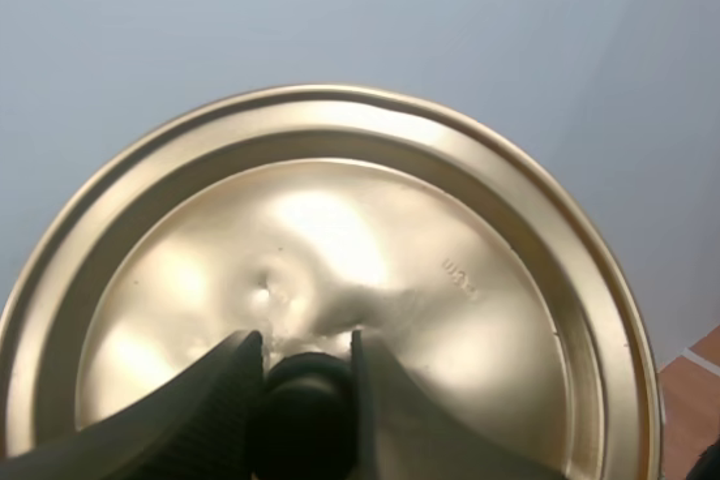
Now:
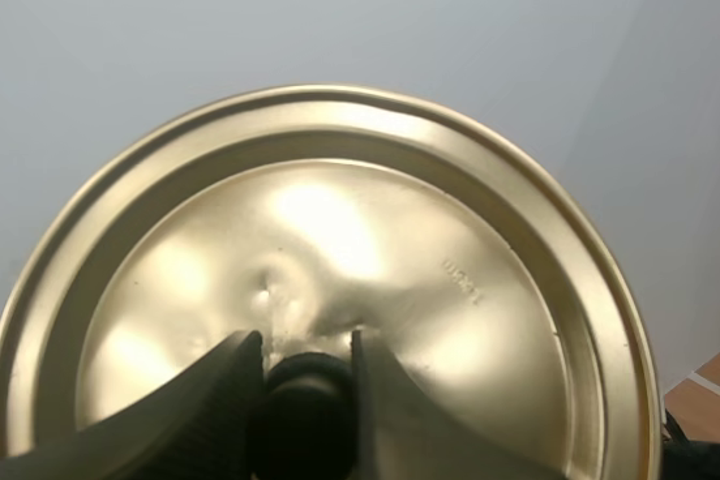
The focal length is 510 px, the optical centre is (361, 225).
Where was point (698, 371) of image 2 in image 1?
[692, 347]
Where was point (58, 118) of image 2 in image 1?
[16, 79]
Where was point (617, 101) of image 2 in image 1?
[622, 69]
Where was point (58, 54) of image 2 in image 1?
[13, 7]
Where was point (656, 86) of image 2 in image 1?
[662, 54]
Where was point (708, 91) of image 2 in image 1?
[716, 60]
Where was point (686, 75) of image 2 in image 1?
[694, 42]
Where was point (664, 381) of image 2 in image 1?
[658, 358]
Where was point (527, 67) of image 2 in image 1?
[529, 31]
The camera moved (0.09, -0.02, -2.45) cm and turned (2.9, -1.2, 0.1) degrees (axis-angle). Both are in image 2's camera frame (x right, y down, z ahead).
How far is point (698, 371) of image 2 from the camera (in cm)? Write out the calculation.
Same point in image 1: (692, 347)
Lens distortion: small
With the camera's turn undone = (692, 347) rotated by (-2.9, 1.2, -0.1) degrees = (712, 376)
Parallax in x = 712 - 698 = 14 px
Pixels from centre = 712 - 361 = 351 px
Depth = (focal length * move right - pixels from centre * move ahead) / parallax = (510 * 0.09 - 351 * (-2.45)) / 14 = (45.9 - (-859.95)) / 14 = 905.85 / 14 = 64.7 cm
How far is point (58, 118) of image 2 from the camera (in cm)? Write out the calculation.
Same point in image 1: (16, 79)
Lens distortion: small
With the camera's turn undone = (16, 79) rotated by (-2.9, 1.2, -0.1) degrees = (35, 109)
Parallax in x = 35 - 58 = -23 px
Pixels from centre = 35 - 361 = -326 px
Depth = (focal length * move right - pixels from centre * move ahead) / parallax = (510 * 0.09 - (-326) * (-2.45)) / (-23) = (45.9 - 798.7) / (-23) = -752.8 / (-23) = 32.7 cm
